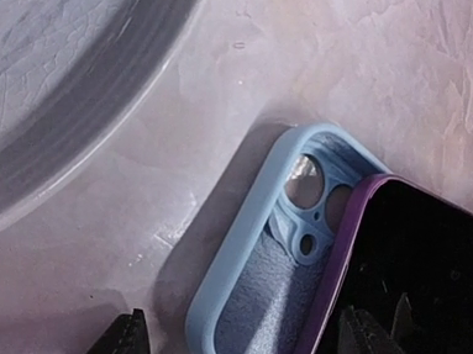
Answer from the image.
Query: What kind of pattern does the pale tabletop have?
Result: Marbled
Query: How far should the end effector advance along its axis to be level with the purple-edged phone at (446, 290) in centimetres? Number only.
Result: 2.5
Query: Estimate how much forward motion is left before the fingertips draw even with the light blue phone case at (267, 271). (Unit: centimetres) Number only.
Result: 1.9
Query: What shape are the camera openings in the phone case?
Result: The camera openings are round.
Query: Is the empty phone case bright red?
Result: No, it's light blue.
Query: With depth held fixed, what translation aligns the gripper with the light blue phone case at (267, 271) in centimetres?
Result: 0.7 right, 0.2 up
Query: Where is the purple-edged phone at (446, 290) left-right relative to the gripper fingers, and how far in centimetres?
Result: 6.8 right
